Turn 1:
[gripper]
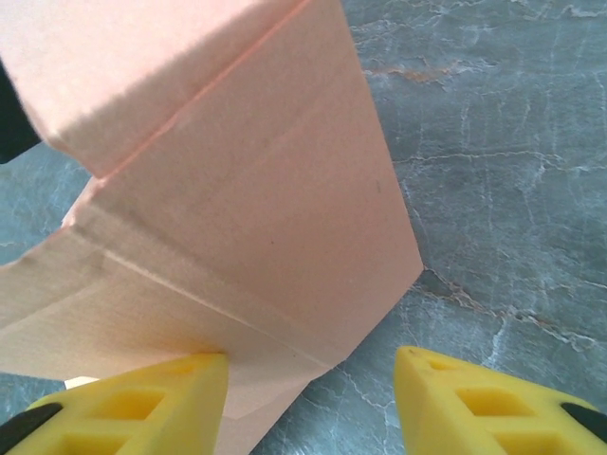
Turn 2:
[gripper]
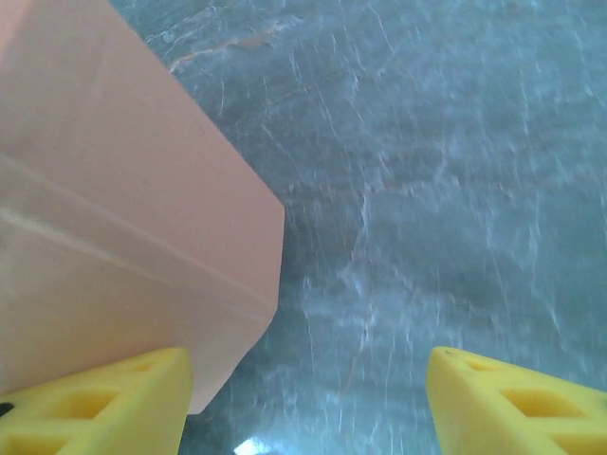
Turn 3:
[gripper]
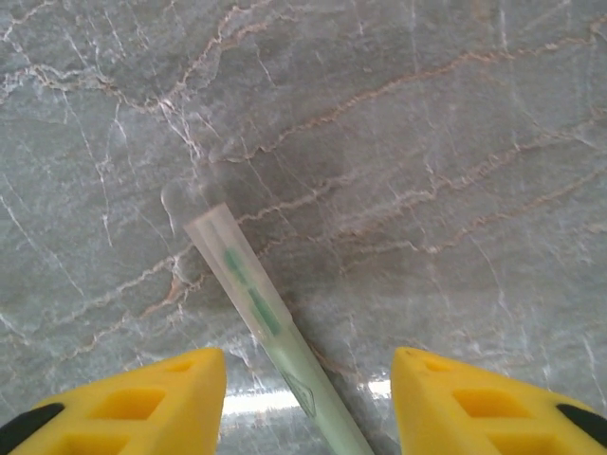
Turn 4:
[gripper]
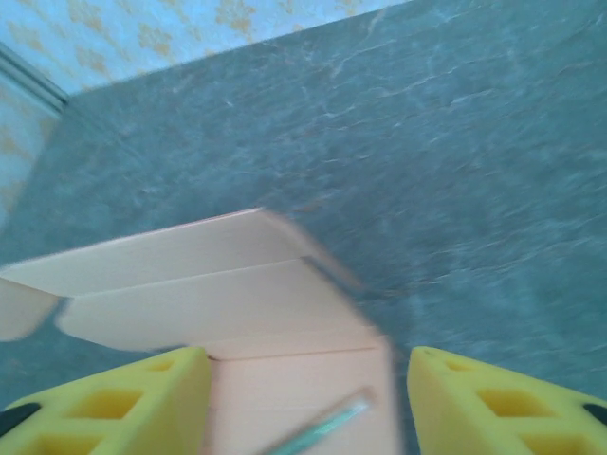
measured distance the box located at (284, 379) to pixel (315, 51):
35.3 centimeters
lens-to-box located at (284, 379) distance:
27.7 centimeters
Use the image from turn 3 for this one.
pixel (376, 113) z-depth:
10.4 centimeters
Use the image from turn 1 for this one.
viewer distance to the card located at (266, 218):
7.0 centimeters
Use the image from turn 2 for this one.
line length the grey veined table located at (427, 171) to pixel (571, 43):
7.8 centimeters
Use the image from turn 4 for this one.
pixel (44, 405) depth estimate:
6.4 centimeters
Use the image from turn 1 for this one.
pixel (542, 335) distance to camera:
13.1 centimeters
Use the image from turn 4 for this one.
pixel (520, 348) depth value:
22.7 centimeters
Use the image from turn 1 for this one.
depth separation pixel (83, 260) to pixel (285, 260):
2.5 centimeters
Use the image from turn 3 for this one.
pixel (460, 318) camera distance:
11.6 centimeters
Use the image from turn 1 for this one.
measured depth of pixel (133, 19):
5.2 centimeters
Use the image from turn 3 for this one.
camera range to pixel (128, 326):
11.1 centimeters
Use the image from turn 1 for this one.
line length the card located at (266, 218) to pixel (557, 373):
12.1 centimeters
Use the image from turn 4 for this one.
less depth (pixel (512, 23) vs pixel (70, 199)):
Pixel (512, 23)
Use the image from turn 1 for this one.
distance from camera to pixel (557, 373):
12.7 centimeters
